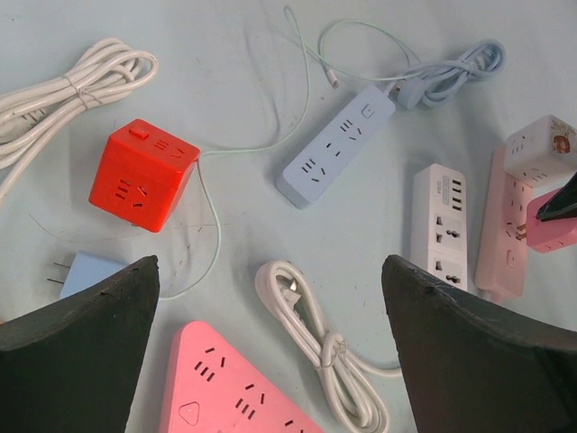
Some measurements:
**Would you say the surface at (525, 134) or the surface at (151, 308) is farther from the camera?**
the surface at (525, 134)

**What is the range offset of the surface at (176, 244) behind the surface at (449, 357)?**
about 9.8 inches

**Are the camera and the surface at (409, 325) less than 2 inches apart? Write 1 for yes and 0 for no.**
0

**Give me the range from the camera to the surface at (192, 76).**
about 15.8 inches

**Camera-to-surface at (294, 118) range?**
about 16.9 inches

